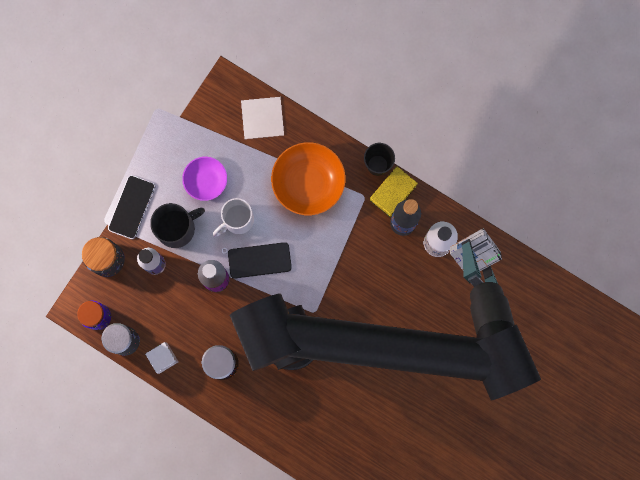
Operator: how far is it point (376, 132) to the bowl at (204, 178)
Measure in meters.
Robot: about 1.04 m
Operator: Check which of the jar at (94, 315) and point (376, 132) is farther from the camera.
Robot: point (376, 132)
Operator: Report the depth value at the can at (120, 339). Measure in meters.
Robot: about 2.51 m
Operator: Compute the depth of the bowl at (204, 178) in camera coordinates. Measure in meters.
Robot: about 2.67 m
Operator: Work out whether point (448, 353) or point (274, 375) is the more distant one.
Robot: point (274, 375)
